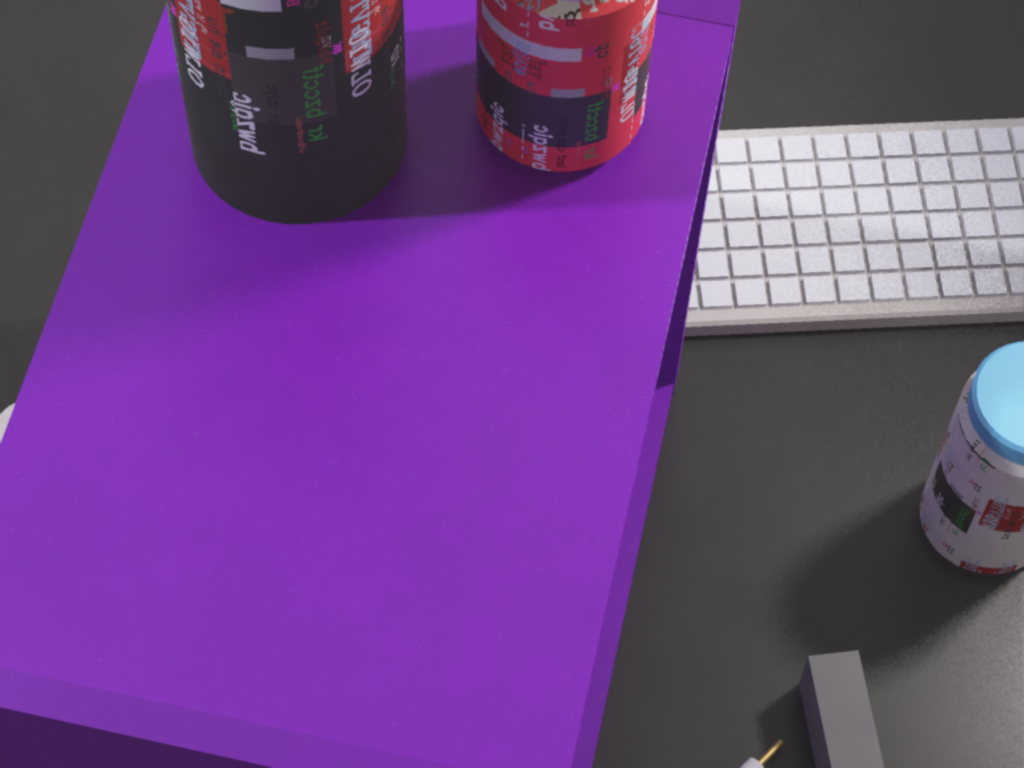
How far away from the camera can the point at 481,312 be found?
893 millimetres

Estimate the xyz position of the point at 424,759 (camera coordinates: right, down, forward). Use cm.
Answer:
(-3.1, 13.2, 80.3)

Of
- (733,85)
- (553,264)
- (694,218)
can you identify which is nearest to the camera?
(553,264)

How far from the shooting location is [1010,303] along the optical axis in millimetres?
1261

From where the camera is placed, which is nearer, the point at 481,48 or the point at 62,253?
the point at 481,48

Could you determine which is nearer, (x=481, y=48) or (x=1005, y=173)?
(x=481, y=48)

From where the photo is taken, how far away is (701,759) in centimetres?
114.1

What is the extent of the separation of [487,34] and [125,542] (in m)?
0.23

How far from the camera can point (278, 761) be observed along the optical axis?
801 millimetres

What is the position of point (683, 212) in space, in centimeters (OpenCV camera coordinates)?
(6.9, -6.9, 91.8)

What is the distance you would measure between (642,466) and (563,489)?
13.89 inches

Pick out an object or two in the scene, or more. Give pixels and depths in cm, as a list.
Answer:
- keyboard (862, 228): 128.3 cm

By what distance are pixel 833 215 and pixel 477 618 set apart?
0.53 m

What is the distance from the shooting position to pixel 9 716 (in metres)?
0.81

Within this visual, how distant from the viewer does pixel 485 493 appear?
2.803ft

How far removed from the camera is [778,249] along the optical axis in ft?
4.17

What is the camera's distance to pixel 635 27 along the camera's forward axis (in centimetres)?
85.6

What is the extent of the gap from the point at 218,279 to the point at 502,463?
0.14 m
